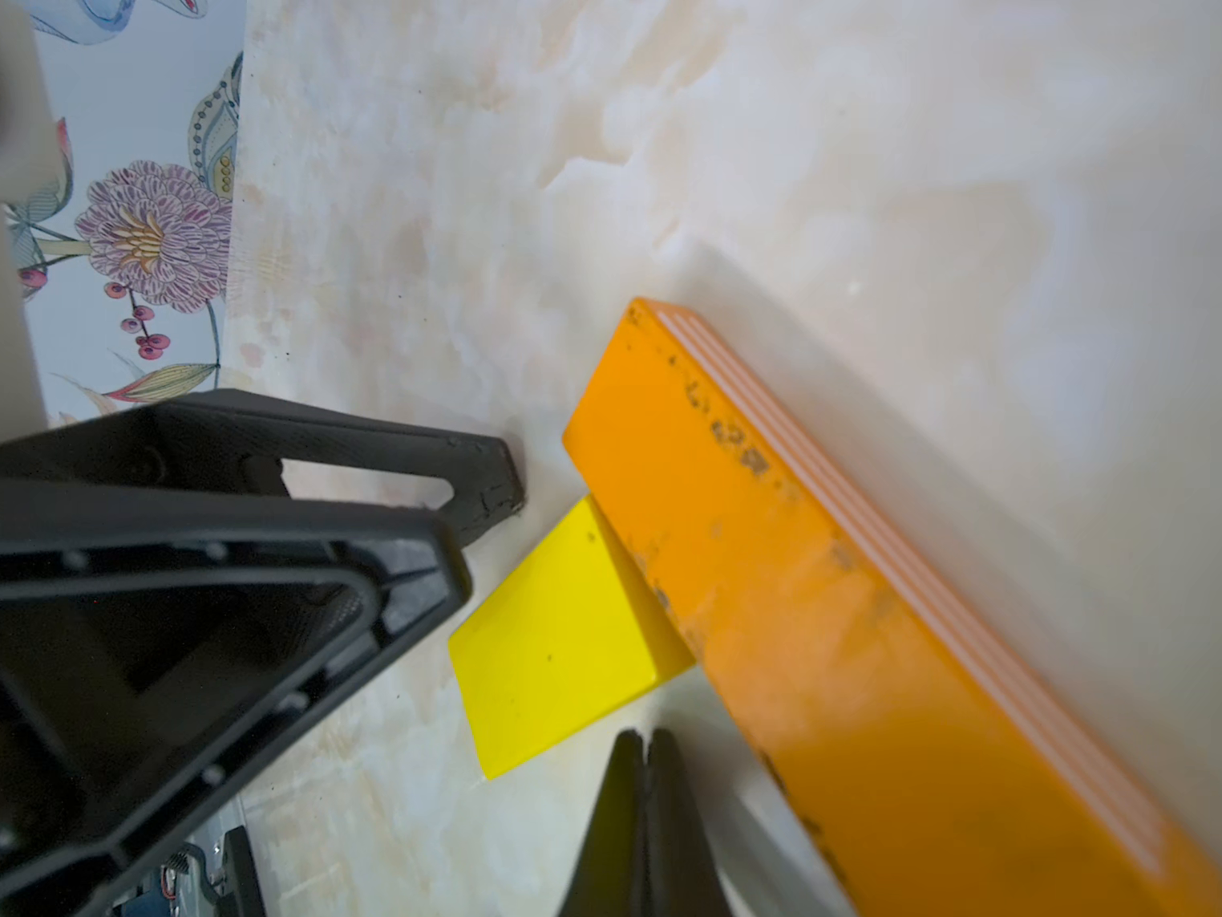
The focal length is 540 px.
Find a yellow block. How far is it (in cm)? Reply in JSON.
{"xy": [567, 643], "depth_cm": 8.8}
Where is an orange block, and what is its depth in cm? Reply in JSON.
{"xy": [1000, 847], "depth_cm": 4.8}
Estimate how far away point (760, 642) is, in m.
0.06
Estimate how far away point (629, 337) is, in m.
0.08
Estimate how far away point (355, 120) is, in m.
0.19
